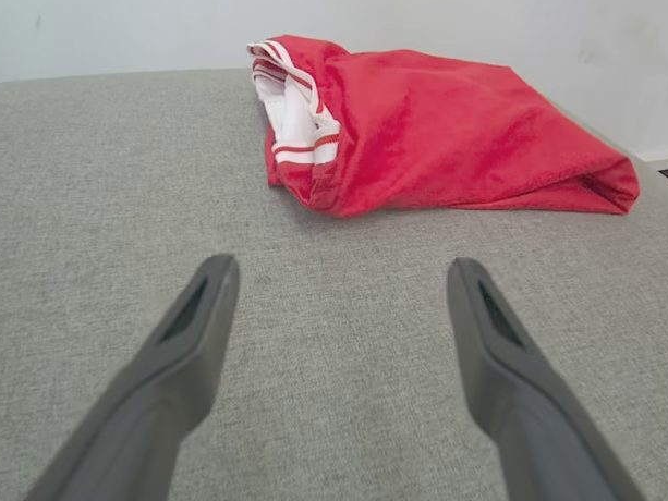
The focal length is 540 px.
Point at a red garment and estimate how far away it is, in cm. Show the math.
Position in the image: (407, 129)
Endpoints: (269, 120), (632, 166)
Apparent size = √((632 - 269)² + (166 - 120)²) = 366 px
Actual size ≈ 20.5 cm
Distance from the camera = focal length × actual size / apparent size = 540 × 20.5 / 366 = 30.2 cm
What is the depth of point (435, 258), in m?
0.256
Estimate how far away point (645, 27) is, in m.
0.791
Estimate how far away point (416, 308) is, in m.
0.231
